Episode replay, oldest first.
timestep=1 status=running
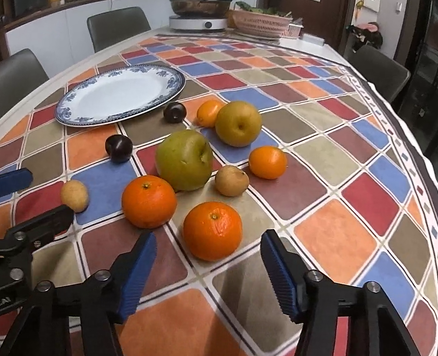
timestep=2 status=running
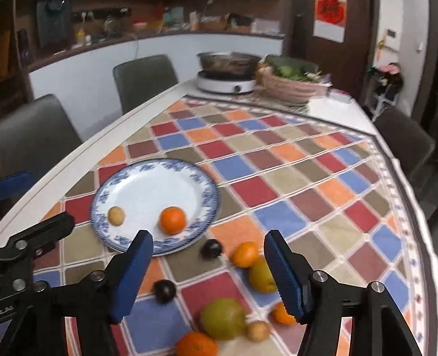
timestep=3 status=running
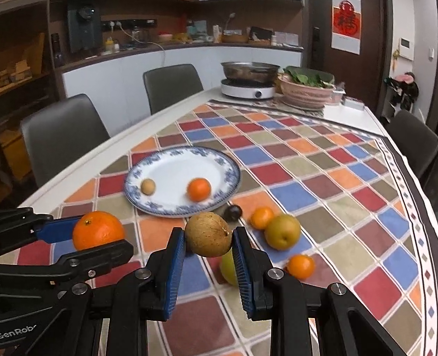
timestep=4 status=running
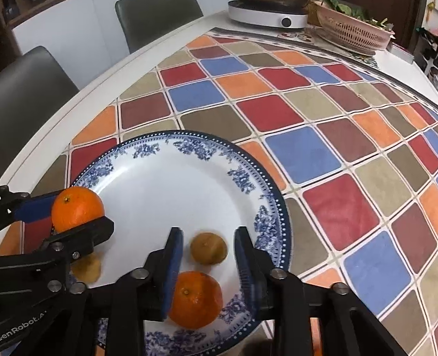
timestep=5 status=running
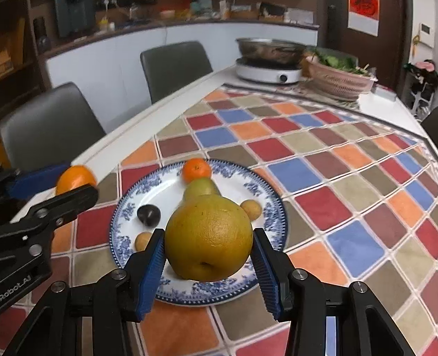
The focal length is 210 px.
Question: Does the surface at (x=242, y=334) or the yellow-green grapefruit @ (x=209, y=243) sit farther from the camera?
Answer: I'd go with the surface at (x=242, y=334).

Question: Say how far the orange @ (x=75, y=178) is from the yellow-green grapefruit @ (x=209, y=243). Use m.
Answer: It's about 0.108 m.

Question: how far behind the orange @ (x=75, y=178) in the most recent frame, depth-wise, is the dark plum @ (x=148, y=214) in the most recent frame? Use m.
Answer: Just about 0.112 m.

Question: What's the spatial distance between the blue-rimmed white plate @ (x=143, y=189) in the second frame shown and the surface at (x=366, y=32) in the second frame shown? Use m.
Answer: I get 2.557 m.

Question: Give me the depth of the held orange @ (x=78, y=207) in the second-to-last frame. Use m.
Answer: 0.116 m.

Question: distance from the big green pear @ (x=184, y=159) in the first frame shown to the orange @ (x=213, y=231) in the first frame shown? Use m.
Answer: It's about 0.057 m.

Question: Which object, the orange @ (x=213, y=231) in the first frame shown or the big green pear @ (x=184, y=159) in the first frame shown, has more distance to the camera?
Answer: Looks like the big green pear.

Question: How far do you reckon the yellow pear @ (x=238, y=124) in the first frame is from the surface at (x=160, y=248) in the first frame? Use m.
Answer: 0.131 m or so.

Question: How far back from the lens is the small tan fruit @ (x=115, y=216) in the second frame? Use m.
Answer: The camera is 0.291 m from the small tan fruit @ (x=115, y=216) in the second frame.

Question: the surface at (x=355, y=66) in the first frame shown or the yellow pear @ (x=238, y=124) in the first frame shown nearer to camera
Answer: The yellow pear @ (x=238, y=124) in the first frame shown, it seems.

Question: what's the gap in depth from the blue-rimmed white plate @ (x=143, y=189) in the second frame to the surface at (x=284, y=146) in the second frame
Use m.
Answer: Estimated 0.140 m.

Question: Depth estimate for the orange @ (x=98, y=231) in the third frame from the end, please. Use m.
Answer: Somewhere near 0.125 m.

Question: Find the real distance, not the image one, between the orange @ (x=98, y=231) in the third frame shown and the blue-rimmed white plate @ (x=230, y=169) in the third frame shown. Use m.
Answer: roughly 0.308 m

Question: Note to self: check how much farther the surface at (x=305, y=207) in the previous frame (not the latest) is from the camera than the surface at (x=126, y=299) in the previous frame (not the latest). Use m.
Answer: Depth difference is 0.123 m.

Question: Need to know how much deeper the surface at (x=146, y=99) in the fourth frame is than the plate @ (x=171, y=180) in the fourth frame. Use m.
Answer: Approximately 0.090 m.

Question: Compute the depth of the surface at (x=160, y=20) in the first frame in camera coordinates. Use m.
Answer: That's 1.522 m.

